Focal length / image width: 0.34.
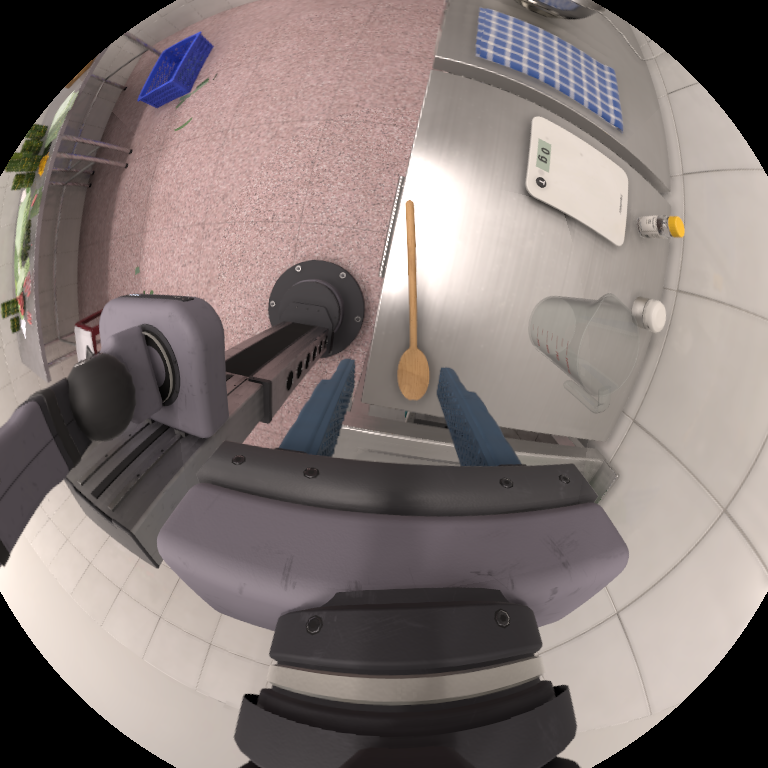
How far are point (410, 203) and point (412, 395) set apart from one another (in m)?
0.285

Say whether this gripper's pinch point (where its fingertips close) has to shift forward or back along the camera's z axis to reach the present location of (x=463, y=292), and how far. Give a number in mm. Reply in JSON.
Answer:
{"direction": "forward", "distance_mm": 145}

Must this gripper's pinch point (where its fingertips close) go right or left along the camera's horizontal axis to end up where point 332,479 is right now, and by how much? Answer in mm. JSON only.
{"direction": "left", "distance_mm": 25}

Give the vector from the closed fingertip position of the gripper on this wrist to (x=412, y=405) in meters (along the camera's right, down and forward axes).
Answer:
(0.036, 0.041, 0.219)

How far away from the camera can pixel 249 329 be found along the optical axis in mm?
1258

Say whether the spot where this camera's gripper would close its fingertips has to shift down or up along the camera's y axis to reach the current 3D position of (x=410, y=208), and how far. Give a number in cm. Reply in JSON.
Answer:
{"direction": "up", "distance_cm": 23.1}

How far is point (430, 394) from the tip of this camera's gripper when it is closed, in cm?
22.2

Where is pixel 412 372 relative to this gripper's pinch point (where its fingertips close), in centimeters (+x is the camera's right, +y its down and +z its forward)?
(3.3, -1.2, 19.1)

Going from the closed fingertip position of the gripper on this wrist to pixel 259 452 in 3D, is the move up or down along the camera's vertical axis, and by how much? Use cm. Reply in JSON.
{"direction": "down", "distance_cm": 2.7}

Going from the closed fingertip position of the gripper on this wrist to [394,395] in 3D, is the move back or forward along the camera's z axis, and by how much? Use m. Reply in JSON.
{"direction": "forward", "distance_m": 0.213}

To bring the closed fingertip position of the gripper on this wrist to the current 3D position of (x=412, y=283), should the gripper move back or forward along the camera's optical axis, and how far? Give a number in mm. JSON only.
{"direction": "forward", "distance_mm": 132}

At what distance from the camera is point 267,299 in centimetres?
119.5

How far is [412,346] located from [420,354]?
0.018 meters

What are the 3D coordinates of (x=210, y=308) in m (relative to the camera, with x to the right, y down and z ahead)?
(-0.251, -0.109, 0.312)

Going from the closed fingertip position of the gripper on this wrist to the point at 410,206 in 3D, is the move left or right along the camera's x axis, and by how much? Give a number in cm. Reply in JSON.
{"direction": "right", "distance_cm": 2.5}

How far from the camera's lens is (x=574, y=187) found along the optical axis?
0.827 feet

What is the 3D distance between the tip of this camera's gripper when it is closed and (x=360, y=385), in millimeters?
390

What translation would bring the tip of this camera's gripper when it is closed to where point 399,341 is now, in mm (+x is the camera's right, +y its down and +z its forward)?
(13, -58, 178)

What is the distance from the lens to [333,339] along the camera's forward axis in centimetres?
122.7
